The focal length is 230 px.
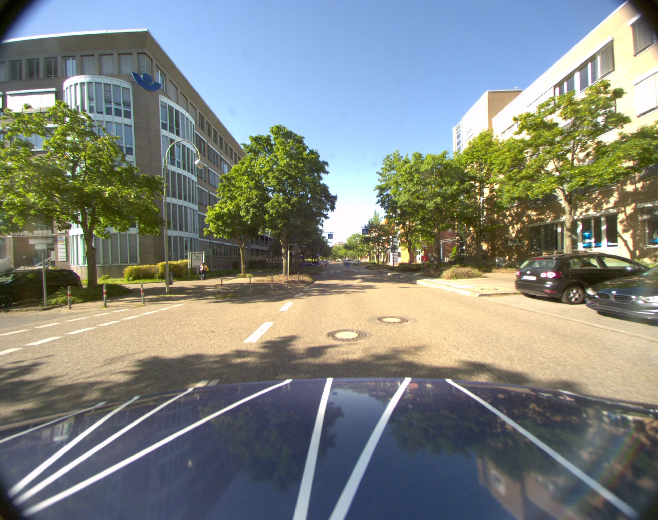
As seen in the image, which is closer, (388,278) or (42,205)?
(42,205)

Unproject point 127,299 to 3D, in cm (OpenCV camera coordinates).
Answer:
(-1018, 187, 1159)

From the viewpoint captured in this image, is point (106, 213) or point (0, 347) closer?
point (0, 347)

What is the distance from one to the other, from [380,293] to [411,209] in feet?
41.8

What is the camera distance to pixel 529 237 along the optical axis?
70.5ft

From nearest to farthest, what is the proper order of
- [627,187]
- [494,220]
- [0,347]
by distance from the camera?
[0,347]
[627,187]
[494,220]

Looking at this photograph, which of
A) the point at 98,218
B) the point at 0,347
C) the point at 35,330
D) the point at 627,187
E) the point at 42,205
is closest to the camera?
the point at 0,347

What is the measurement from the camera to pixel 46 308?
978 centimetres

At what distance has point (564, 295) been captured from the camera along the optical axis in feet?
23.5

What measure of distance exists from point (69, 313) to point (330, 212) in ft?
54.4

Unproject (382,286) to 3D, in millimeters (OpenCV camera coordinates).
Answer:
(3359, 1540, 14798)

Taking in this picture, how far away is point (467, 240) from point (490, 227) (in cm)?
943

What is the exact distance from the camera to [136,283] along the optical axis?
1818 centimetres

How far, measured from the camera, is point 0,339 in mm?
5784

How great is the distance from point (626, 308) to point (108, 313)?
619 inches

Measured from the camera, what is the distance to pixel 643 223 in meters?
13.5

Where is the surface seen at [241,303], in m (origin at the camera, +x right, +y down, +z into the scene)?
(-3.89, 1.79, 10.18)

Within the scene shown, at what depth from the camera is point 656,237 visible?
13167 millimetres

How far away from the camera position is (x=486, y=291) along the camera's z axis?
34.2ft

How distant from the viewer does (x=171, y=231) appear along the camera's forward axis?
81.5 ft

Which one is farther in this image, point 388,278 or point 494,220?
point 494,220

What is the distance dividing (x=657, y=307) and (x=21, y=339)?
14.5m

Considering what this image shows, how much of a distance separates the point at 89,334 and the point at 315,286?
38.8 feet
